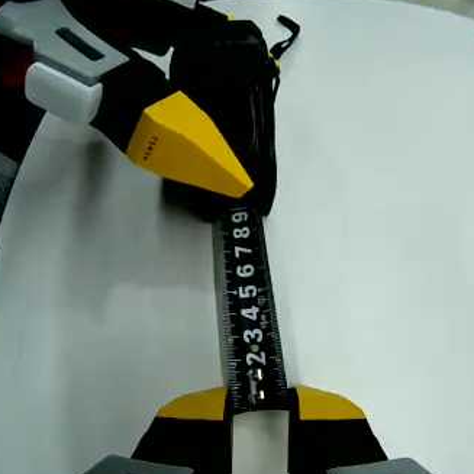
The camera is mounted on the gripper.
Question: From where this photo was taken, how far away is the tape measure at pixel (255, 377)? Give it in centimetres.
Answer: 10.8 cm

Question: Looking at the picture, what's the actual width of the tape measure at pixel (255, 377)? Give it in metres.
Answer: 0.022 m

